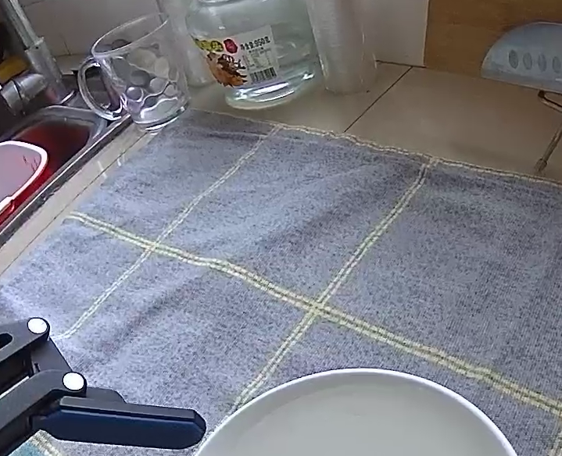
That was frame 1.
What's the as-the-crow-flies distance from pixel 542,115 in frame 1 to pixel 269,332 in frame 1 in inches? My estimate is 10.8 inches.
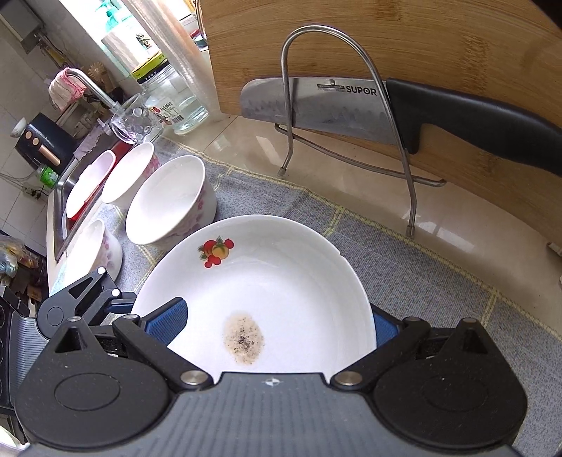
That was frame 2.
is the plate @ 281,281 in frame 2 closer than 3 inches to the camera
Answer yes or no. No.
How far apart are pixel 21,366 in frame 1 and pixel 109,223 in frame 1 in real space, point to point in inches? Straight line: 11.0 inches.
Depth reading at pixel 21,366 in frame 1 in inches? That's 7.3 inches.
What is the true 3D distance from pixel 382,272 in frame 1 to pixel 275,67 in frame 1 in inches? About 9.8 inches, straight-line.
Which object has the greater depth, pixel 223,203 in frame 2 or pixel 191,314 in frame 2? Pixel 223,203 in frame 2, by depth.
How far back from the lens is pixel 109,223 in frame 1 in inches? Looks like 18.0 inches.
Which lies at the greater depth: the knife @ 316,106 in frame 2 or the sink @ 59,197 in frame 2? The sink is the farther one.
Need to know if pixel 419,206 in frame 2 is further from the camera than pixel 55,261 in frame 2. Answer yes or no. No.
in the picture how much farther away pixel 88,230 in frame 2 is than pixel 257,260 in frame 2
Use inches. Just about 5.9 inches.
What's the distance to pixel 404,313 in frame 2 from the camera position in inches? 6.4 inches from the camera.
